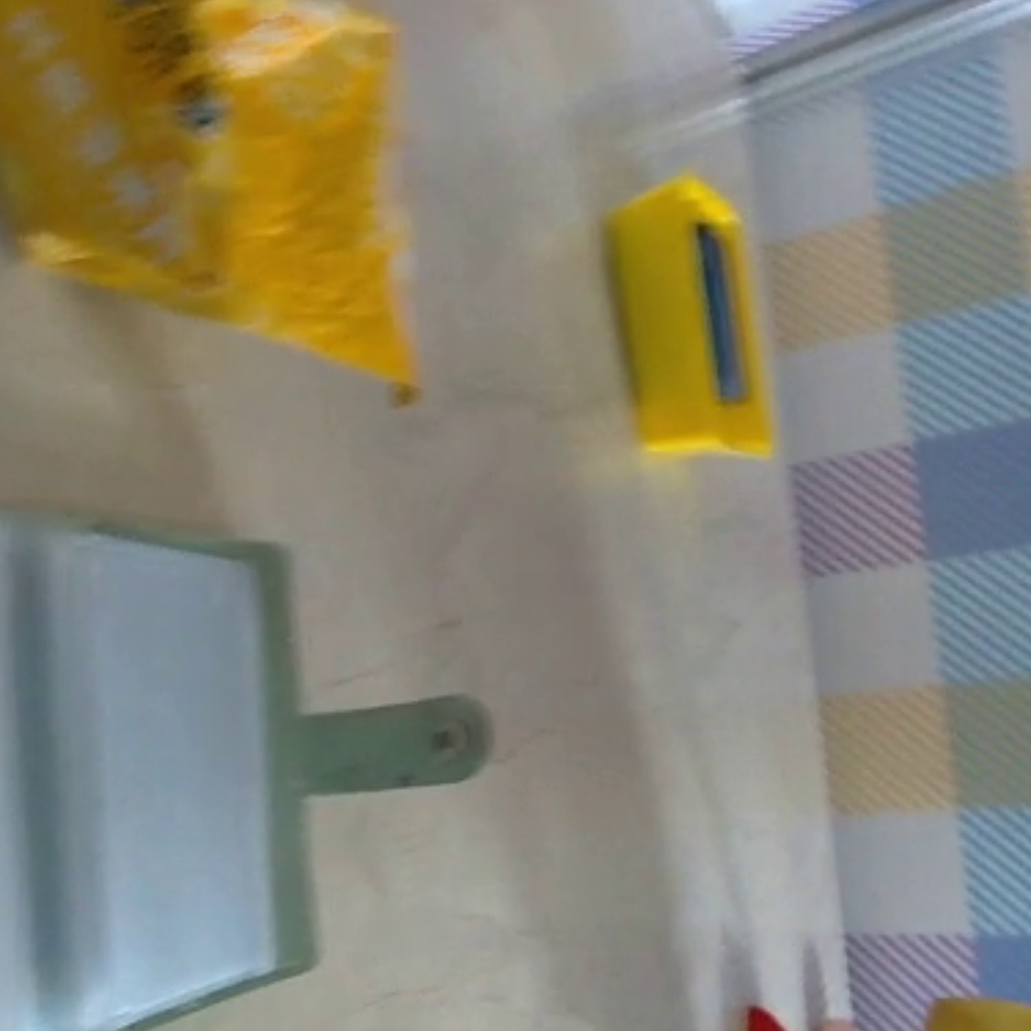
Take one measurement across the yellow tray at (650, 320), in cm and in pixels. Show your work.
Actual size ≈ 12.4 cm
Edge pixels: (667, 181), (708, 451)
Apparent size = √((708 - 667)² + (451 - 181)²) = 273 px
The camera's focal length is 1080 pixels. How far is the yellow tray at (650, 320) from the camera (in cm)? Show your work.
Depth = focal length · actual size / apparent size = 1080 · 12.4 / 273 = 49.1 cm
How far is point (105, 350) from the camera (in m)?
0.235
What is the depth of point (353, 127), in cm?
21.7
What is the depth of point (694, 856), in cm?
50.6
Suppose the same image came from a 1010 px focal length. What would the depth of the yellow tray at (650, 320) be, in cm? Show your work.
Depth = focal length · actual size / apparent size = 1010 · 12.4 / 273 = 45.9 cm
